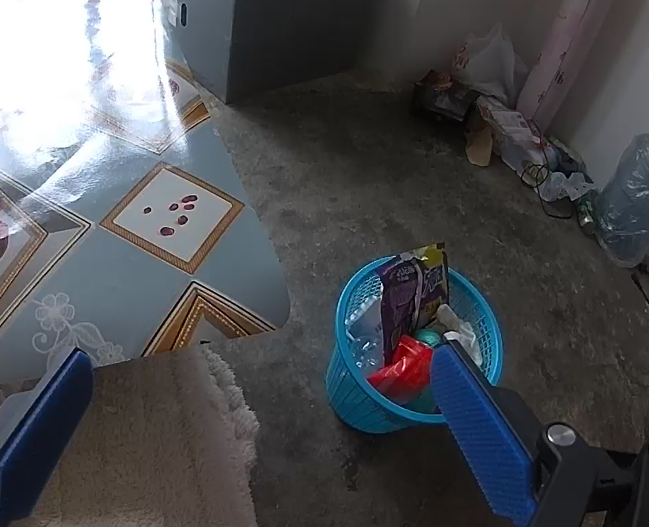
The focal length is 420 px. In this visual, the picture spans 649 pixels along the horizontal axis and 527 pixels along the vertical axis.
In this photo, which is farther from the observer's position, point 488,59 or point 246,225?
point 488,59

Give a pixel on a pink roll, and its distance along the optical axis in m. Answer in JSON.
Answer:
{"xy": [572, 37], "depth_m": 1.061}

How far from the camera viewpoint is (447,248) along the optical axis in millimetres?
967

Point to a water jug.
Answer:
(639, 200)

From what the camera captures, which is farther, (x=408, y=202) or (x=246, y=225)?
(x=408, y=202)

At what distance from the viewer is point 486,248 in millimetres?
999

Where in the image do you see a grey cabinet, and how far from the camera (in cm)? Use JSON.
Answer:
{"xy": [264, 16], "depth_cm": 95.9}

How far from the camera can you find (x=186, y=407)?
253mm

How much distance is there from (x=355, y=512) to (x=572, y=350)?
64.5cm

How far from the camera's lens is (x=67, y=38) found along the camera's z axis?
347 millimetres

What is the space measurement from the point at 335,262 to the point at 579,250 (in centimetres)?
79.9

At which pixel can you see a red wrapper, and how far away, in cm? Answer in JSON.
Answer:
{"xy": [402, 368], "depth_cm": 49.1}

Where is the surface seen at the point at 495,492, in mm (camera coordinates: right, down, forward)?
(38, 49, 74)

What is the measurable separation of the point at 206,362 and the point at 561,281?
1007mm

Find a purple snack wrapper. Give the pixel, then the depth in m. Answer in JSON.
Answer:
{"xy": [409, 290], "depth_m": 0.535}

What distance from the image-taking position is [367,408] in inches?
21.59

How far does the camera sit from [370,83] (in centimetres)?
136.6

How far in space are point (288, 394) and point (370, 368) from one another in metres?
0.20

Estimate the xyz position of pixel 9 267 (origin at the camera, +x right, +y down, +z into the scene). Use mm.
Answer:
(-178, 5, 189)

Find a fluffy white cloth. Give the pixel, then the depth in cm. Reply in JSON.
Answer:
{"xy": [141, 519], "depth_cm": 18.0}

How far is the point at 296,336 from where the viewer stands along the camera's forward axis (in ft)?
2.44

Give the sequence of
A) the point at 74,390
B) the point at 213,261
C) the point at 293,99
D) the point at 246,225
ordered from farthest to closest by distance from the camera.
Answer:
1. the point at 293,99
2. the point at 246,225
3. the point at 213,261
4. the point at 74,390

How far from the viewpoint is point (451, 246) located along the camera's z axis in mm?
974
